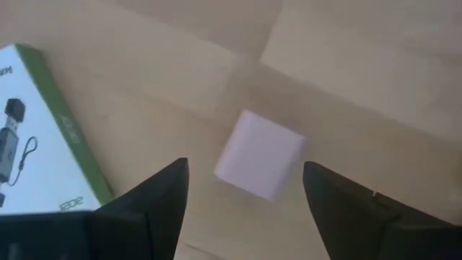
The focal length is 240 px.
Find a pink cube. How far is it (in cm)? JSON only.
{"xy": [260, 155], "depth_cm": 13.1}
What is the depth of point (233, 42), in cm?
14.7
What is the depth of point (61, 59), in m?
0.15
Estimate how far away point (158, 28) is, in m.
0.15
